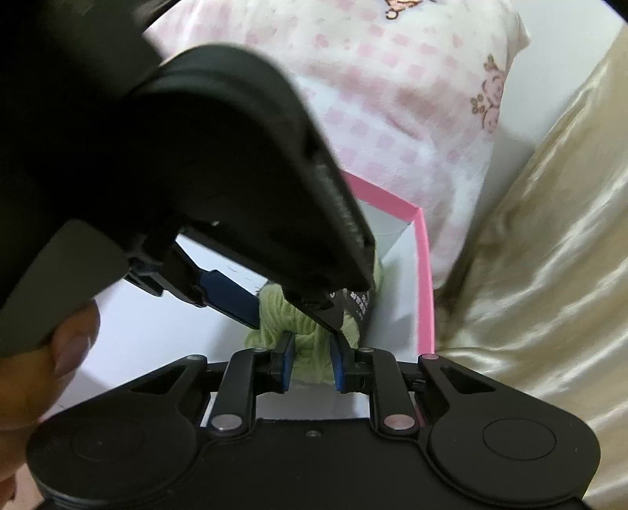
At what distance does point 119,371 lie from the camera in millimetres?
167

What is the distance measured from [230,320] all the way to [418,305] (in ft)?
0.458

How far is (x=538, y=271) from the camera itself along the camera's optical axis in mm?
415

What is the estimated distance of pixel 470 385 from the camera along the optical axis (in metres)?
0.071

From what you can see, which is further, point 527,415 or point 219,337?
point 219,337

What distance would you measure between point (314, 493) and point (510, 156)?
24.20 inches

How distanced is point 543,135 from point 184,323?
2.153 ft

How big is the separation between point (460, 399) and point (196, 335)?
0.625 ft

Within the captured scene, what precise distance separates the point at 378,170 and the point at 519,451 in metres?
0.252

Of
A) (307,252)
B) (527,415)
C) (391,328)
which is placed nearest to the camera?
(527,415)

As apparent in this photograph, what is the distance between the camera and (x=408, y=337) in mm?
159

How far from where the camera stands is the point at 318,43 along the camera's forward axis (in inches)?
8.60

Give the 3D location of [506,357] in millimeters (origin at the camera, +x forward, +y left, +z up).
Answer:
(435, -363, -160)

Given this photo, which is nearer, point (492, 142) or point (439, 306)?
point (492, 142)

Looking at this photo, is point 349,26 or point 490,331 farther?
point 490,331

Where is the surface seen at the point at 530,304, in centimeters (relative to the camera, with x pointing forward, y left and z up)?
(42.8, -40.6, -6.2)

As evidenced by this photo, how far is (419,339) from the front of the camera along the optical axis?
14.6 centimetres

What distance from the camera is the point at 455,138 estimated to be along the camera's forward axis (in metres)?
0.241

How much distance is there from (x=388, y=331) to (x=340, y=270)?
0.368ft

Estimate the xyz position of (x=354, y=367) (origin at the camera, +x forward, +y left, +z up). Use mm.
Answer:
(95, -15, -33)

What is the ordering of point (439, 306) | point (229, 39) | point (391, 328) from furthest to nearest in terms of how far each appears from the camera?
point (439, 306)
point (229, 39)
point (391, 328)

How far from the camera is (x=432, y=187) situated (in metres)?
0.261

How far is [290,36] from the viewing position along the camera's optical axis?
0.218 m
